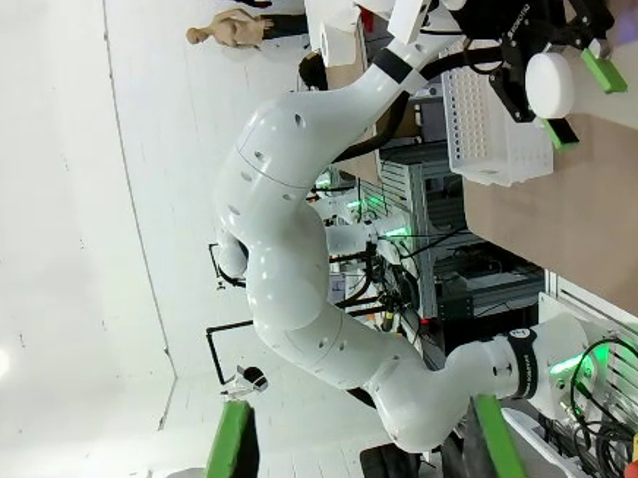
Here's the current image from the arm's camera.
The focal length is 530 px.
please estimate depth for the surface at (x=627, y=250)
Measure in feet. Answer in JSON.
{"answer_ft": 1.7}
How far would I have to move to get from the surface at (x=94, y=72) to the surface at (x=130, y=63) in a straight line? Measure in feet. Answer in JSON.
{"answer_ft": 1.1}
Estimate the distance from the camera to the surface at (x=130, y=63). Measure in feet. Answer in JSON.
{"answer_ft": 14.2}
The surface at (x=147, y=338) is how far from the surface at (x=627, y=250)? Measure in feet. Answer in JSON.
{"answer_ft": 15.4}
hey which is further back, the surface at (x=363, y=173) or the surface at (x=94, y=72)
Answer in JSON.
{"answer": "surface at (x=94, y=72)"}
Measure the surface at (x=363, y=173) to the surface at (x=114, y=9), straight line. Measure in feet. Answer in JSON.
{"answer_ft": 11.4}
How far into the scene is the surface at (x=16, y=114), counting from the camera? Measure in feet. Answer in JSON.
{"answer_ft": 13.7}
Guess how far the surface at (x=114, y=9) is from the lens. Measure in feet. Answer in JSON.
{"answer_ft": 13.8}
